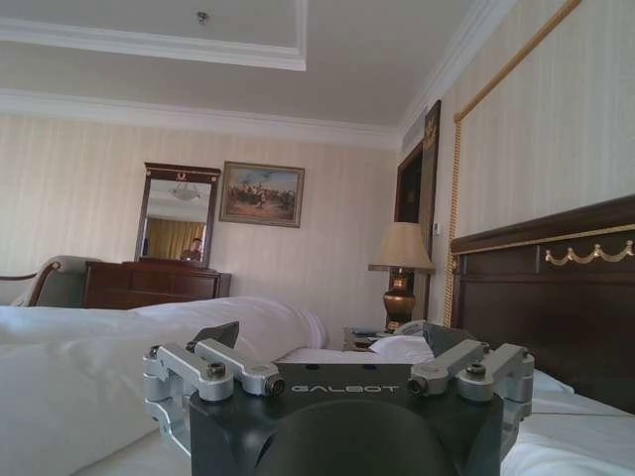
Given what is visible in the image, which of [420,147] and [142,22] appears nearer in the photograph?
[142,22]

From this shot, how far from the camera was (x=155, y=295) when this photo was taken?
3291 mm

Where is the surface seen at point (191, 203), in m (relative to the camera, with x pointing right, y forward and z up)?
(-1.192, 3.806, 0.364)

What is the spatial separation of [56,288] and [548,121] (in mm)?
3519

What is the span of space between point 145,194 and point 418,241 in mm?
2678

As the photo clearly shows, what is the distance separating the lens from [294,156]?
3.923m

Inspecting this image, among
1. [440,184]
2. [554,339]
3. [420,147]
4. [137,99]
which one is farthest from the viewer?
[137,99]

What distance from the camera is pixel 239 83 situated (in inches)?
129.98

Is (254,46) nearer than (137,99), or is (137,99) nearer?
(254,46)

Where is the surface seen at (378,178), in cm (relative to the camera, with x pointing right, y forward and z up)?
(65.3, 392.9, 62.5)

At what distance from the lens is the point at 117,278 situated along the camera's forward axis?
129.73 inches

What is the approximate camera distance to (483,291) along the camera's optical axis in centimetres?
176.7

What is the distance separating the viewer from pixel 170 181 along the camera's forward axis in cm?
381.3

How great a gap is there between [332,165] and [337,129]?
14.91 inches

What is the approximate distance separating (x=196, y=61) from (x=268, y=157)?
1159mm

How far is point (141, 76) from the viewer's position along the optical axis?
10.847 ft

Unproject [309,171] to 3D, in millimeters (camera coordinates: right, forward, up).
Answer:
(-47, 3913, 702)

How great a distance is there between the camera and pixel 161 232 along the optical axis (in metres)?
3.773

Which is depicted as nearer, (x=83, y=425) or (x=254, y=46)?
(x=83, y=425)

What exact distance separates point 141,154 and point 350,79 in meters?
2.206

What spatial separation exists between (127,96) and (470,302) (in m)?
3.563

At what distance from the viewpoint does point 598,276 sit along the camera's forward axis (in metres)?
1.081

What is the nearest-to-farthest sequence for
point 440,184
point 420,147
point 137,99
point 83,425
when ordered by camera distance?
1. point 83,425
2. point 440,184
3. point 420,147
4. point 137,99
